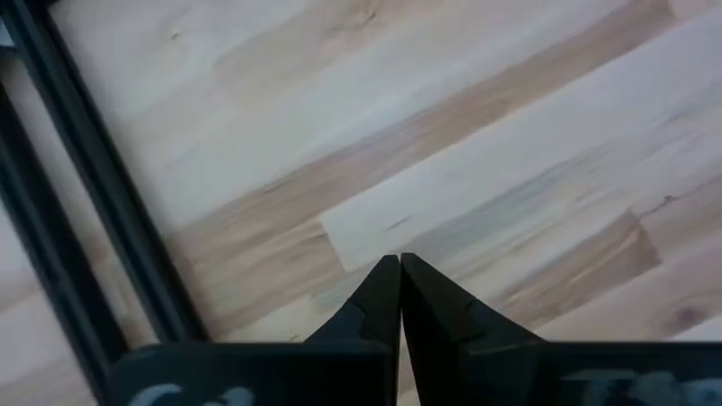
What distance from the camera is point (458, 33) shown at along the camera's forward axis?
0.803ft

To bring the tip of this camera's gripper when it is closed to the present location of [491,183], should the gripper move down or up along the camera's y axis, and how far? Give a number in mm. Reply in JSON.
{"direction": "up", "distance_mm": 35}

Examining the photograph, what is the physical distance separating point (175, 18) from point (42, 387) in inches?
10.92

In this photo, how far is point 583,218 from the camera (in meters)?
0.24

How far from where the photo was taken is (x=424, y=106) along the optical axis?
245 millimetres

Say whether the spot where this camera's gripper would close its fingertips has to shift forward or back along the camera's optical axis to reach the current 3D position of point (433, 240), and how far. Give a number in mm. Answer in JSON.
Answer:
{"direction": "forward", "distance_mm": 134}

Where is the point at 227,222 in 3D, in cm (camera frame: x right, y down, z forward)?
(-9.5, 1.1, 25.2)

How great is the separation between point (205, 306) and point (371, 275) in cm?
20.4

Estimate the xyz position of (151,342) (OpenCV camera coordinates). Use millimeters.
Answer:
(-148, 94, 251)

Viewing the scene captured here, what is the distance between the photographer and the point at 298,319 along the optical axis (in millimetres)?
248

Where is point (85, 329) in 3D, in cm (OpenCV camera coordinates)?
(-18.4, 8.1, 23.8)

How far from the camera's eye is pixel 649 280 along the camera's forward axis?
234 mm

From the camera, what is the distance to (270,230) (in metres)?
0.25

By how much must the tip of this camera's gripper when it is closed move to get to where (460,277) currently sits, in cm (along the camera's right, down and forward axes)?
(5.4, 2.8, 13.2)

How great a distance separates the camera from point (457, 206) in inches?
9.55

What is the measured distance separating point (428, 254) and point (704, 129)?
19.6 cm

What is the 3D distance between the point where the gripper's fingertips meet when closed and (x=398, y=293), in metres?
0.03

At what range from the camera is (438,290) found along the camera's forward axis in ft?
0.26

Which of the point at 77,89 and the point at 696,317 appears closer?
the point at 696,317

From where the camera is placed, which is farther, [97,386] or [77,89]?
[77,89]

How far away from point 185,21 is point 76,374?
0.26 metres

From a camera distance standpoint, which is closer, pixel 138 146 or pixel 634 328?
pixel 634 328

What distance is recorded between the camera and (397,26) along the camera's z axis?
24.8 cm

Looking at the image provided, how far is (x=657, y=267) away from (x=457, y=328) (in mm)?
244

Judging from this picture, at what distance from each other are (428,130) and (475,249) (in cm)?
8.5
